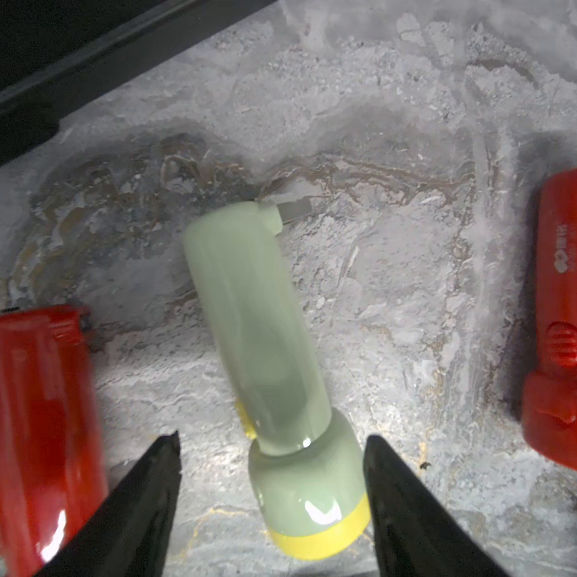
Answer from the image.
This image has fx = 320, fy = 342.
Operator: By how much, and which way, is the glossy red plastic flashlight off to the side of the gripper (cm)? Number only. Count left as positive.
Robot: +8.1
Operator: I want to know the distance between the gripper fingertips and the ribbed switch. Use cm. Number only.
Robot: 13.6
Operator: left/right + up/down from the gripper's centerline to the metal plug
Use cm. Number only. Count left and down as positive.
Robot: -1.0, -4.5
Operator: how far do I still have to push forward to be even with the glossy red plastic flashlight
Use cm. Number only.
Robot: 1.5
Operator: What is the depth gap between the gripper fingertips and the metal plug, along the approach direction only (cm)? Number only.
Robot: 8.3
